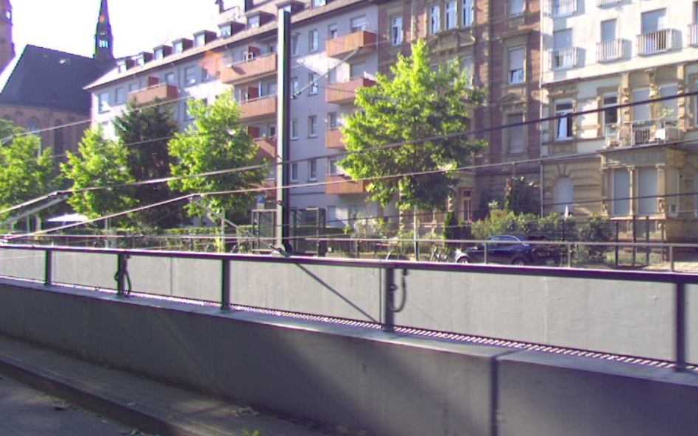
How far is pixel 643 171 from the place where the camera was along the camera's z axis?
1161 inches

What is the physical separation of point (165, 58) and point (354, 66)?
2749 centimetres

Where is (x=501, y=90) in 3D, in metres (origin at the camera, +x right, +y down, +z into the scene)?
(7.99, -6.47, 37.76)

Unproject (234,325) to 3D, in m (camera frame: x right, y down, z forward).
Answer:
(-3.08, 2.91, 21.26)

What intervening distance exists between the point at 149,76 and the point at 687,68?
51.6 metres

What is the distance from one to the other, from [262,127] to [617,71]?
29.7 meters

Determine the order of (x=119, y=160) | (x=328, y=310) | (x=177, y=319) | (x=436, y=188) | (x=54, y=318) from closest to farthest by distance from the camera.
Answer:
(x=54, y=318)
(x=328, y=310)
(x=177, y=319)
(x=436, y=188)
(x=119, y=160)

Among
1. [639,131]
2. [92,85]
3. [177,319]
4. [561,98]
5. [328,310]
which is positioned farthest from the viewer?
[92,85]

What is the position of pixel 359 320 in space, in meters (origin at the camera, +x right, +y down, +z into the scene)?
(0.30, 2.26, 16.99)

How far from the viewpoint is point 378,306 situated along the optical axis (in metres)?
16.5

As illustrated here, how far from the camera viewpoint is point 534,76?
36.1m

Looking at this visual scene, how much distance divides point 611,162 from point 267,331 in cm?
1768

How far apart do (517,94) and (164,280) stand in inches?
801

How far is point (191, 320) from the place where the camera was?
23203 mm

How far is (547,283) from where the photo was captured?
509 inches

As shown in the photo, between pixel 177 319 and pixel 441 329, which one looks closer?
pixel 441 329

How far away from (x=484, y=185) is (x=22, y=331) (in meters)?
31.0

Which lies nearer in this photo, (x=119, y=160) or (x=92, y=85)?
(x=119, y=160)

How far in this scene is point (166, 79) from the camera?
221 ft

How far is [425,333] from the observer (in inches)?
602

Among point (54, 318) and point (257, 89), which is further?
point (257, 89)

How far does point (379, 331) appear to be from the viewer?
16.6 m

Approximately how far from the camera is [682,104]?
97.7ft
